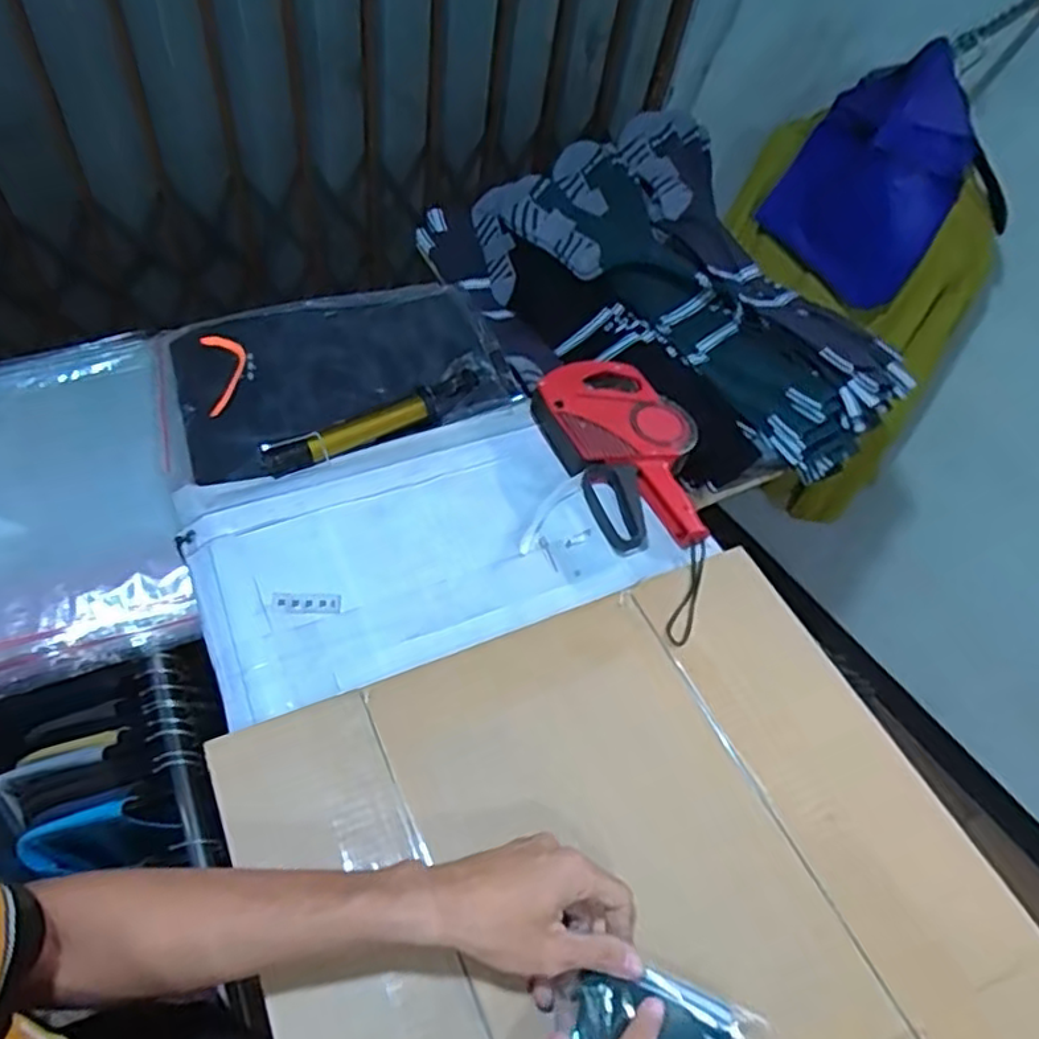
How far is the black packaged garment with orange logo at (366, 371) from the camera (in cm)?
86.5
